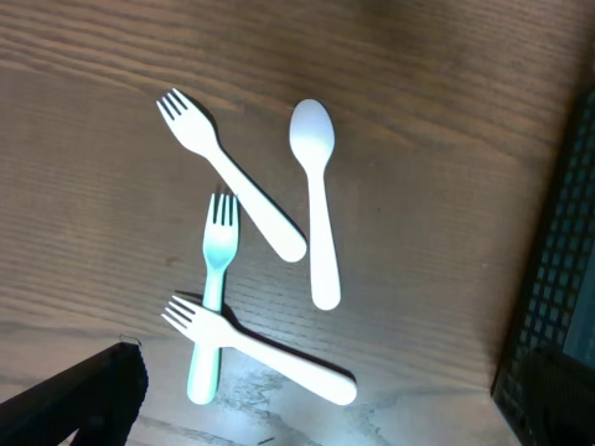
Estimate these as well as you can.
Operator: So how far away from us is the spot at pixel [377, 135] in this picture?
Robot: 30.9cm
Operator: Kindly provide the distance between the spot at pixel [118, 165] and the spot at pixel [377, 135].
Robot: 20.0cm
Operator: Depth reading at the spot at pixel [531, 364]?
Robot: 8.4cm
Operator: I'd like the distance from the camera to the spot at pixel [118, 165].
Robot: 31.6cm
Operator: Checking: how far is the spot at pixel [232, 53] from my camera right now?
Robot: 31.2cm
